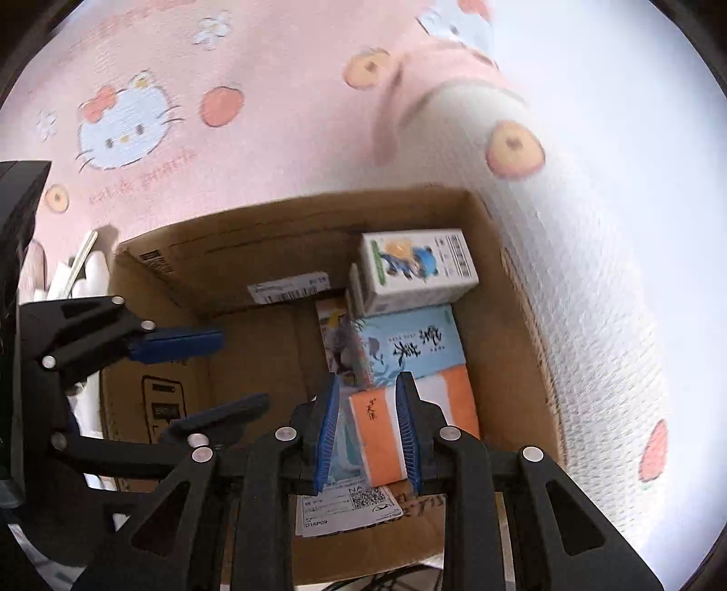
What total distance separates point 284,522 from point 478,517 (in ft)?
0.146

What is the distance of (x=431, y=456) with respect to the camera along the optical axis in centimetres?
7.5

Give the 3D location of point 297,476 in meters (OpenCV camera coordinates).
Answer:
(-0.018, 0.046, 0.064)

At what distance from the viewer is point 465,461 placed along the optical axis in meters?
0.068

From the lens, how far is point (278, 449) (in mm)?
68

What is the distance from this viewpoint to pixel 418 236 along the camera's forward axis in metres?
0.209

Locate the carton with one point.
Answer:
(218,255)

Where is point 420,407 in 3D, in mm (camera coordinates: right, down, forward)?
(21, 38, 98)

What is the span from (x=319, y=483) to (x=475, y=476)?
0.140 ft

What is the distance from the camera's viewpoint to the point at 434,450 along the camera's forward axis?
79 millimetres

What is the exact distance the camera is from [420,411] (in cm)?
9.6

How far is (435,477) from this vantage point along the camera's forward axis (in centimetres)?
6.8

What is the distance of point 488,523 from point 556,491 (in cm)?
3.1

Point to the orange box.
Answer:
(382, 437)

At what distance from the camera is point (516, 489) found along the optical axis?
0.061 metres

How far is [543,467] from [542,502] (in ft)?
0.049
